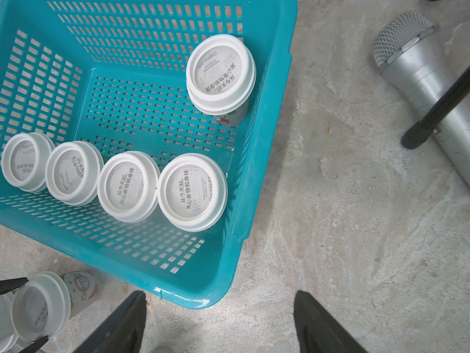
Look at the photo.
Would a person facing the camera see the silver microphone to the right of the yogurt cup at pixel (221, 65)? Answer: no
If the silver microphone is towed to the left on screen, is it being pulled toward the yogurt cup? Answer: yes
